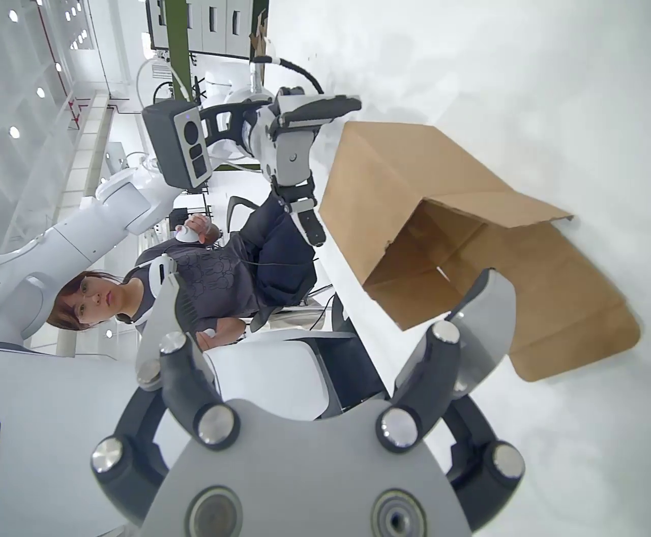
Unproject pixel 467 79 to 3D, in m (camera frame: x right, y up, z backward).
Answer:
(0.099, 0.116, -0.149)

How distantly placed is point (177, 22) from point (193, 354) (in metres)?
0.925

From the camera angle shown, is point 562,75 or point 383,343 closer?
point 562,75

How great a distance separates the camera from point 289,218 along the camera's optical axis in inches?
30.10

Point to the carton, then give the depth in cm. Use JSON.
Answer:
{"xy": [407, 204], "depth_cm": 12.0}

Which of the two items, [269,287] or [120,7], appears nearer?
[269,287]

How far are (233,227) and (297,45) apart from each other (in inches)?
36.73

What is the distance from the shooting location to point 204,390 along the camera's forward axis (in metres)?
0.066

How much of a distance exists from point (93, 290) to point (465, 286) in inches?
36.85

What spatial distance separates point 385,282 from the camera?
17.9 centimetres

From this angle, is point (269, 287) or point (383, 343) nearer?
point (383, 343)

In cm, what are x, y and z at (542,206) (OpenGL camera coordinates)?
(12.0, 2.7, -12.0)

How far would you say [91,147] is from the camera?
5138 millimetres

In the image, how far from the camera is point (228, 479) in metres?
0.049

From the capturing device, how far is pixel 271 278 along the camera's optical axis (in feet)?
2.710

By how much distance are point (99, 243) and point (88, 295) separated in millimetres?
400

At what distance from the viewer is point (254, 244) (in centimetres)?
90.0

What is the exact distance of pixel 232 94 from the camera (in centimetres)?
27.0
